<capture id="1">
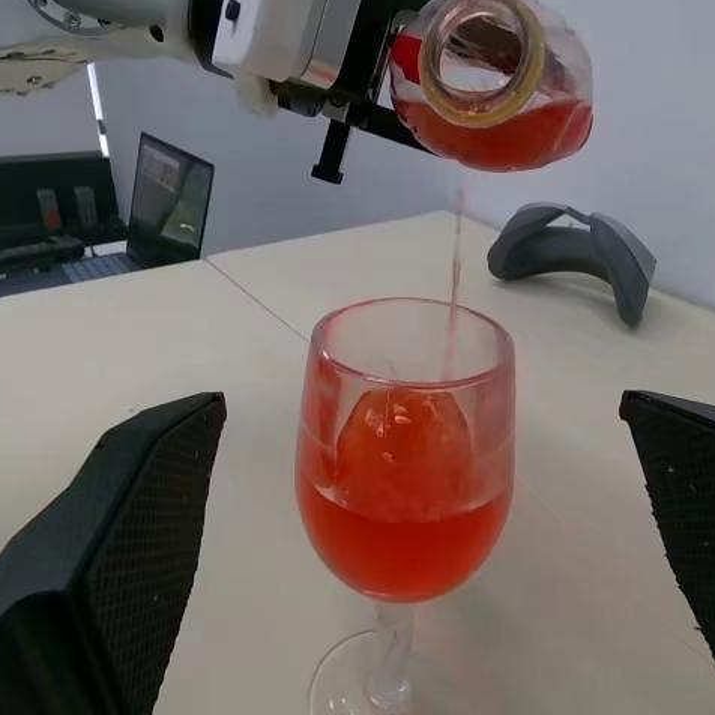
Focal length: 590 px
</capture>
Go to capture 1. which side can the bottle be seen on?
right
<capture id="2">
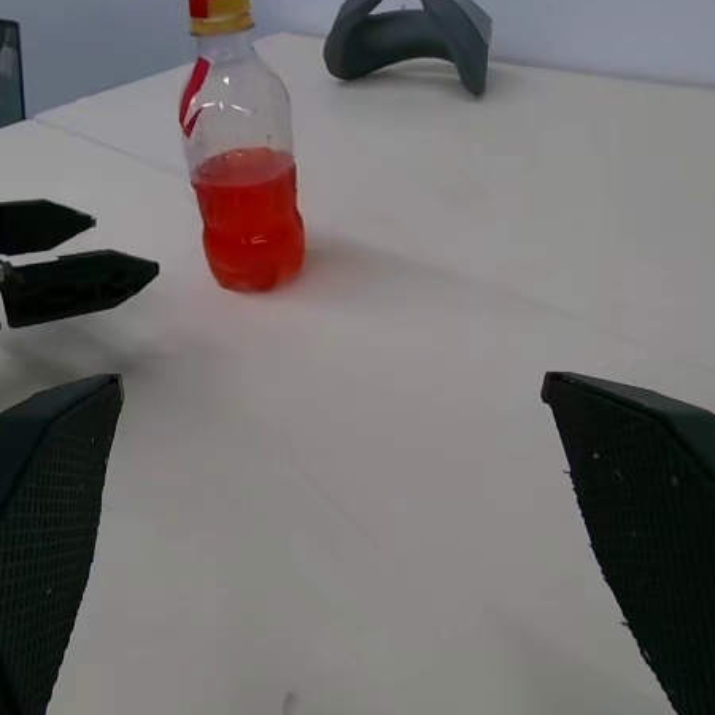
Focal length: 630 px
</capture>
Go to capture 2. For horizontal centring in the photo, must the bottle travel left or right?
right
